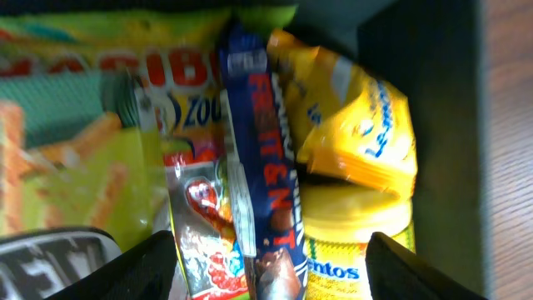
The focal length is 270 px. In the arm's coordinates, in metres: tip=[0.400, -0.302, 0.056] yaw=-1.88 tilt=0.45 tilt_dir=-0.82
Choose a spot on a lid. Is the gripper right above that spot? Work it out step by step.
Lid: pixel (348, 212)
Going straight down, the gripper lands at: (257, 230)
Offset right in the picture ≈ 0.036 m
Offset up in the picture ≈ 0.007 m
Picture right, in the arm's axes = (cos(yaw), sin(yaw)) = (cos(-1.88), sin(-1.88)) = (-0.304, -0.953)
Picture up, in the arm's axes = (-sin(yaw), cos(yaw)) = (0.953, -0.304)
Move = offset right * picture right + offset up * picture up = 0.036 * (-0.304, -0.953) + 0.007 * (0.953, -0.304) = (-0.004, -0.036) m
Target = tip + move = (0.400, -0.302) + (-0.004, -0.036) = (0.396, -0.338) m
Length of the move = sqrt((-0.004)^2 + (-0.036)^2) = 0.036 m
Lined up (within 0.02 m)? 0.036 >= 0.02, so no
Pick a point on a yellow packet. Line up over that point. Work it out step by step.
Yellow packet: pixel (352, 133)
Going straight down, the gripper lands at: (257, 230)
Offset right in the picture ≈ 0.036 m
Offset up in the picture ≈ 0.040 m
Picture right, in the arm's axes = (cos(yaw), sin(yaw)) = (cos(-1.88), sin(-1.88)) = (-0.304, -0.953)
Picture up, in the arm's axes = (-sin(yaw), cos(yaw)) = (0.953, -0.304)
Move = offset right * picture right + offset up * picture up = 0.036 * (-0.304, -0.953) + 0.040 * (0.953, -0.304) = (0.027, -0.046) m
Target = tip + move = (0.400, -0.302) + (0.027, -0.046) = (0.427, -0.348) m
Length of the move = sqrt(0.027^2 + (-0.046)^2) = 0.053 m
Lined up before moving (within 0.02 m)? 0.053 >= 0.02, so no
